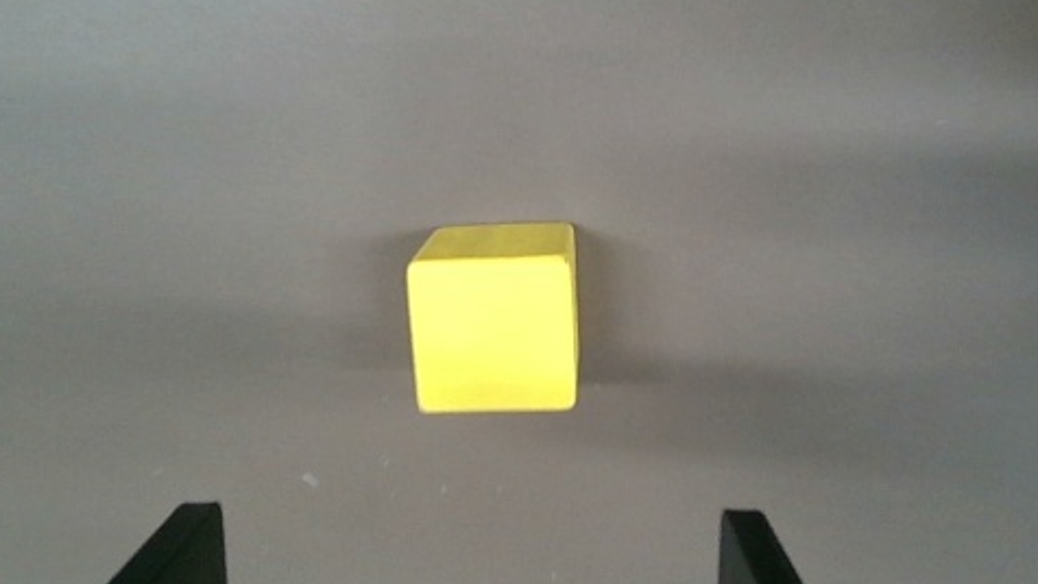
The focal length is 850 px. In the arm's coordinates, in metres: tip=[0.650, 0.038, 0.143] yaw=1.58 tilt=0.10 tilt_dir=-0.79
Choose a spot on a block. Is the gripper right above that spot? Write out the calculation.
Block: pixel (493, 317)
Spot straight below the gripper: (519, 360)
Gap right in the picture ~ -0.008 m
Gap up in the picture ~ 0.014 m
Picture right, in the arm's axes = (cos(yaw), sin(yaw)) = (cos(1.58), sin(1.58)) = (-0.009, 1.000)
Picture up, in the arm's axes = (-sin(yaw), cos(yaw)) = (-1.000, -0.009)
Move = gap right * picture right + gap up * picture up = -0.008 * (-0.009, 1.000) + 0.014 * (-1.000, -0.009) = (-0.014, -0.008) m
New position = tip + move = (0.650, 0.038) + (-0.014, -0.008) = (0.636, 0.030) m
Distance to move = sqrt((-0.014)**2 + (-0.008)**2) = 0.016 m
Lined up (within 0.02 m)? 0.016 < 0.02, so yes
